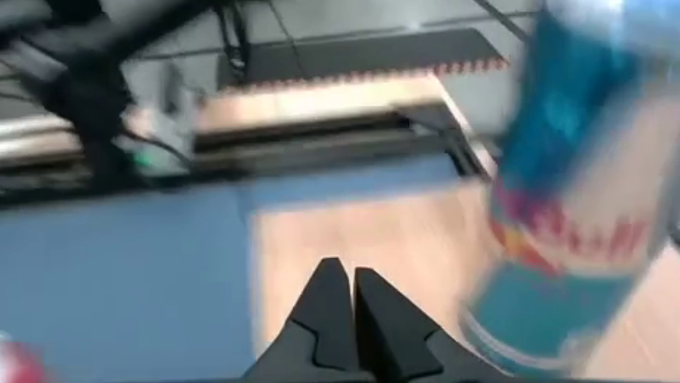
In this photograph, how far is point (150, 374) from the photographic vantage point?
340 millimetres

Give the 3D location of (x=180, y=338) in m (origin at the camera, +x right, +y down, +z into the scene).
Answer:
(-0.126, 0.115, 0.363)

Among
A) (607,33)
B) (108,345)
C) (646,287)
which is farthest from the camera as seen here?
(108,345)

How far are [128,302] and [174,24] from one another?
10.87 inches

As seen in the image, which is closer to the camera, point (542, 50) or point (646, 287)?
point (542, 50)

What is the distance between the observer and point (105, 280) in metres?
0.405

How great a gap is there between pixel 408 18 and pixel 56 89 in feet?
9.556

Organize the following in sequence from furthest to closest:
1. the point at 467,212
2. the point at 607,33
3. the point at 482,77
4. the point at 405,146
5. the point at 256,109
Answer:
the point at 482,77 > the point at 256,109 > the point at 405,146 > the point at 467,212 > the point at 607,33

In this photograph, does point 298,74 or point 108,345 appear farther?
point 298,74

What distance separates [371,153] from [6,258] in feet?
1.233

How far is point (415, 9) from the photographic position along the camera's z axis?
124.22 inches

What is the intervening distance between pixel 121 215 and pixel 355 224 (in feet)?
1.049

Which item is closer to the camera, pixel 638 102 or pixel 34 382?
pixel 638 102

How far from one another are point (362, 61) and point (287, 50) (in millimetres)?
452

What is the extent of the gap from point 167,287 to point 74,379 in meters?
0.098

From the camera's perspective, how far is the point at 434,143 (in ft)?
1.735

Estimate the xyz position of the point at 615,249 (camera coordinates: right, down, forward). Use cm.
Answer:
(7.3, 1.6, 13.1)

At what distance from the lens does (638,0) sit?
0.362 ft

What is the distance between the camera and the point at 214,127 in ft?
1.891

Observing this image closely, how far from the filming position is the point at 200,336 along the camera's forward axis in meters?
0.363

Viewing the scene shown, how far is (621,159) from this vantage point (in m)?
0.116

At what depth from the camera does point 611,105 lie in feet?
0.362

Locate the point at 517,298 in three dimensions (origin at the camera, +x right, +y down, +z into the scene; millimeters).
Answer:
(56, 34, 154)
